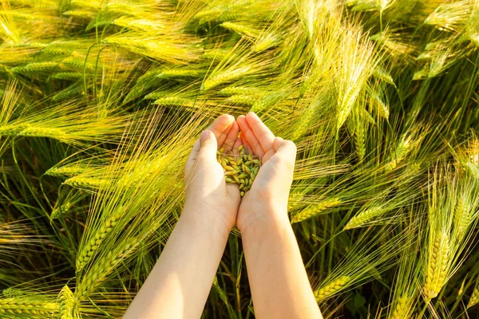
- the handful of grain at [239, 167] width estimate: 0.057 meters
